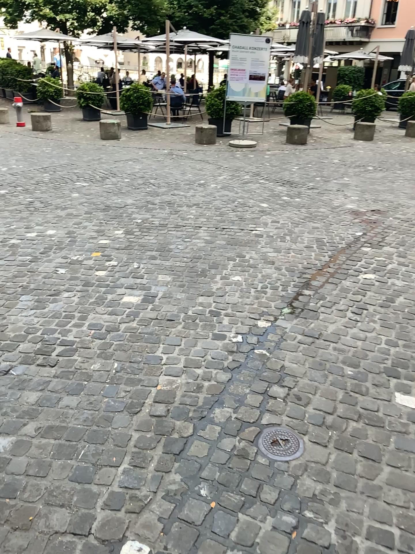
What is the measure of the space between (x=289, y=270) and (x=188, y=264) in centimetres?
87

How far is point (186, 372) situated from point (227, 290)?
111cm

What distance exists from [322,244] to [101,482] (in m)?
3.28

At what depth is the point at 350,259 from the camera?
415 cm

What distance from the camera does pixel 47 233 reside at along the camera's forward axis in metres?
4.68

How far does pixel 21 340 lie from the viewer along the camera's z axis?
2.81m

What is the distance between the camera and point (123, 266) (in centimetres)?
392

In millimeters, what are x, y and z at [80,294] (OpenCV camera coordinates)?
(-935, 172, 3396)

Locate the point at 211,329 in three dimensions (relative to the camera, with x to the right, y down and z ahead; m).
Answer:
(0.03, 0.37, 2.96)

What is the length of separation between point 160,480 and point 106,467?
0.23m

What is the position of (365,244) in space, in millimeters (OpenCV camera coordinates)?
(1545, -257, 4480)

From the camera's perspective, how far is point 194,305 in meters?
3.27

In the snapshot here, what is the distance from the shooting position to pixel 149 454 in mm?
1942

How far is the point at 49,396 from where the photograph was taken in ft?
7.52

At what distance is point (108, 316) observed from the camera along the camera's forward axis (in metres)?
3.09

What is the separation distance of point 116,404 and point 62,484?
0.51 metres

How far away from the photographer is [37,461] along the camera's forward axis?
188 cm
